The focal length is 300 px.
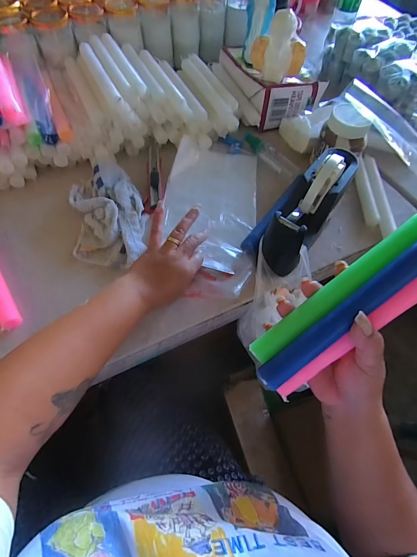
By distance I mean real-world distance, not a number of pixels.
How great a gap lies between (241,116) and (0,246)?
497 mm

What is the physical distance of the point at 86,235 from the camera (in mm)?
459

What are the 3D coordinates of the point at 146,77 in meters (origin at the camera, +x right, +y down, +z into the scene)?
(-0.109, -0.352, 0.520)

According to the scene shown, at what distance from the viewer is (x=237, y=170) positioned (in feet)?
1.841

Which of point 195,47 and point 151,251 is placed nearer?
point 151,251

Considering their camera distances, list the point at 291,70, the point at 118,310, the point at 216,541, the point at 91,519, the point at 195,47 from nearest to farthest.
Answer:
the point at 216,541
the point at 91,519
the point at 118,310
the point at 291,70
the point at 195,47

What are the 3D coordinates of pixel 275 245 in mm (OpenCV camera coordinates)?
(95, -47, 421)

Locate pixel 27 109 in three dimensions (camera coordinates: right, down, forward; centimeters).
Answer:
(-29.5, -27.5, 48.3)

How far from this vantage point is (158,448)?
44.3cm

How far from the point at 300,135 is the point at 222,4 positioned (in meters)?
0.415

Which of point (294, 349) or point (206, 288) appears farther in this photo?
point (206, 288)

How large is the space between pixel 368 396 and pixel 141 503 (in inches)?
8.64

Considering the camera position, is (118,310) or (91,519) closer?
(91,519)

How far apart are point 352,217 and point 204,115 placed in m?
0.314

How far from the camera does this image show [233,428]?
797 millimetres

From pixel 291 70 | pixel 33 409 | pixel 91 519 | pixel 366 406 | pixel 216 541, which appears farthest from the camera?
pixel 291 70

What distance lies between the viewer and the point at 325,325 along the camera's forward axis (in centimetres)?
25.6

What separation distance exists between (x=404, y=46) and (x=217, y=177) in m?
0.502

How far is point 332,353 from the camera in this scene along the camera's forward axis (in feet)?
0.853

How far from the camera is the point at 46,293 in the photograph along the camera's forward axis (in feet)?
1.362

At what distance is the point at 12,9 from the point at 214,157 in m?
0.500

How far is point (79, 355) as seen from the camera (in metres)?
0.290

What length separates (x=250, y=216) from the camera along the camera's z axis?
19.44 inches
